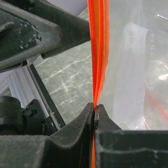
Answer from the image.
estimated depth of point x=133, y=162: 3.2 centimetres
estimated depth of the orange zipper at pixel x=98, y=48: 12.9 centimetres
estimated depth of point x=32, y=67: 60.1 centimetres
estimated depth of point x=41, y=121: 44.8 centimetres
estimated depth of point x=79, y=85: 45.0 centimetres
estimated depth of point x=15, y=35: 11.9 centimetres
